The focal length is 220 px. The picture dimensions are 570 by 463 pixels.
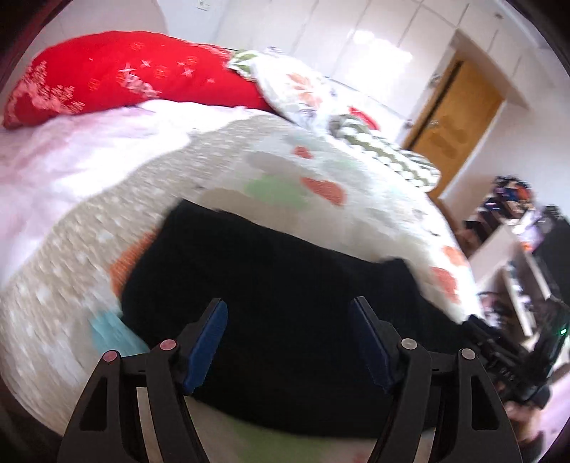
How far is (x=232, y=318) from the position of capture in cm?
20.4

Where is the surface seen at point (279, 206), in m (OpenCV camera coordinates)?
(-0.015, -0.067, 0.389)

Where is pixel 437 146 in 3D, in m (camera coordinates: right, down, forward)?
(1.915, -1.254, 2.137)

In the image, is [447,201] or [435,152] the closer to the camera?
[435,152]

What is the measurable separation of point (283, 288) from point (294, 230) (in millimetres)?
135

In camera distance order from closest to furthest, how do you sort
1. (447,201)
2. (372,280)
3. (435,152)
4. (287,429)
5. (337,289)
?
(287,429) < (337,289) < (372,280) < (435,152) < (447,201)

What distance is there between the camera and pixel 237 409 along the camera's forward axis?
0.15 m

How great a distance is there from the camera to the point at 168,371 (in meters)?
0.06

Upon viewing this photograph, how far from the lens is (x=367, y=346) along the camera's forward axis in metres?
0.08

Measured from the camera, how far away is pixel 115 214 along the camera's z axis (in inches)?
9.61

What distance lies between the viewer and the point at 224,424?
0.14 meters

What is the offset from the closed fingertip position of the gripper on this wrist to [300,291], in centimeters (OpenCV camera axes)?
(1.5, 2.0, 11.8)

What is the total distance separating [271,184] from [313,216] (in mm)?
106

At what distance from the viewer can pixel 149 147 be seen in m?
0.39

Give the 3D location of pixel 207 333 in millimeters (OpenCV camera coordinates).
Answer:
(-35, 39, 85)

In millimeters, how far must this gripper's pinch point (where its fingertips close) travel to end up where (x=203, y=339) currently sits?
61

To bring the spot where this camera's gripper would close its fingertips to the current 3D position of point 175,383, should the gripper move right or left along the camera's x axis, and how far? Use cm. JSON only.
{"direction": "left", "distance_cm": 3.6}

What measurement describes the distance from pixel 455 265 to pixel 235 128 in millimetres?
772

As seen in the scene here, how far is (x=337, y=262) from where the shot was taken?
0.976 ft

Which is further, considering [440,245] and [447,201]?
[447,201]

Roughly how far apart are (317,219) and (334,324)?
221 mm

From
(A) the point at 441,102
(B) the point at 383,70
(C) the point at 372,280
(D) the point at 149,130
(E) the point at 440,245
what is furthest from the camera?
(A) the point at 441,102

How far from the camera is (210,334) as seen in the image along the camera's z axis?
0.09 metres

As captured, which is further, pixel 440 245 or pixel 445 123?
pixel 445 123

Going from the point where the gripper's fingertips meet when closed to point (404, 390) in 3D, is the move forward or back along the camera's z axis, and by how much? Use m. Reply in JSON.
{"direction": "back", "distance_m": 0.083}

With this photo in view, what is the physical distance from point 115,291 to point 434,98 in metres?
2.97

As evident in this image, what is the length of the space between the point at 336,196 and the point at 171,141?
41.5 centimetres
